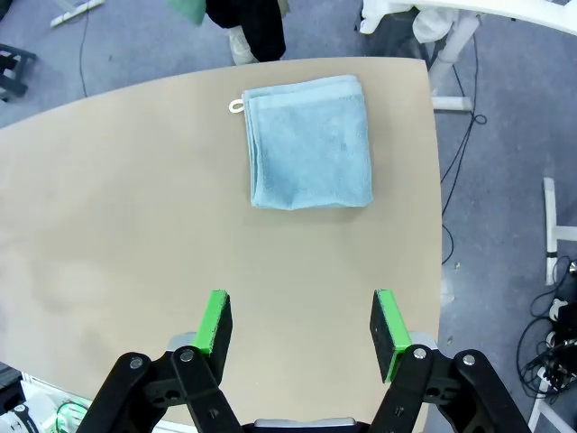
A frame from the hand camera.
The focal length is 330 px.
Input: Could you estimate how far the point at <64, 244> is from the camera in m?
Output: ~0.51 meters.
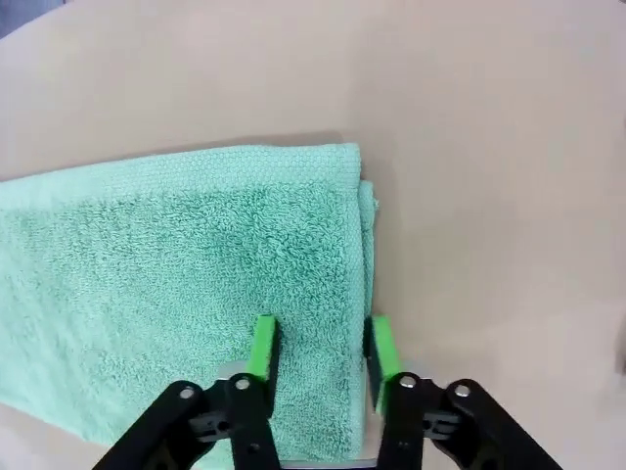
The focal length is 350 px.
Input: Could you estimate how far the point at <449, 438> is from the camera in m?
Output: ~0.09 meters.
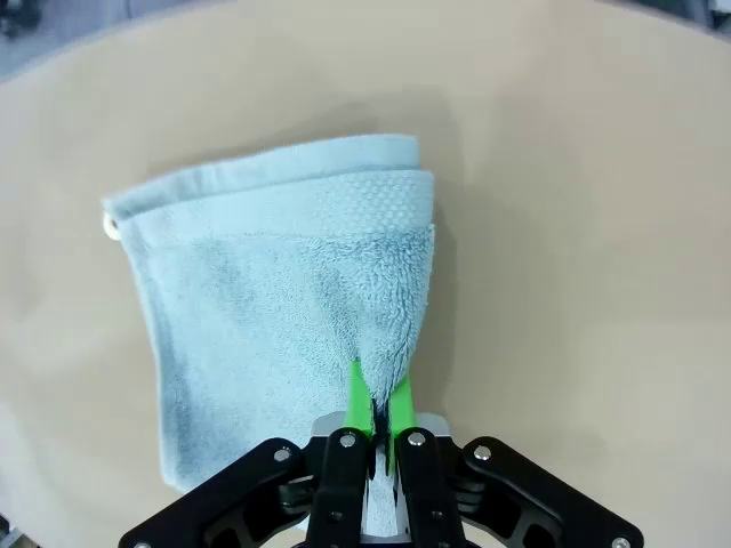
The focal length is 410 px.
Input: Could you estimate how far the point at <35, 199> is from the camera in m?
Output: ~0.23 meters.
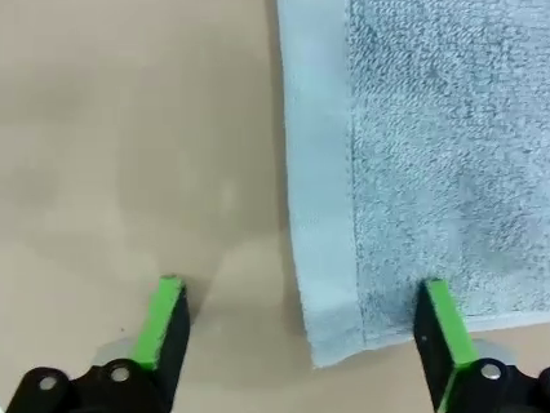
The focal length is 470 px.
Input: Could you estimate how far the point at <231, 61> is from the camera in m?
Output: ~0.12 meters.
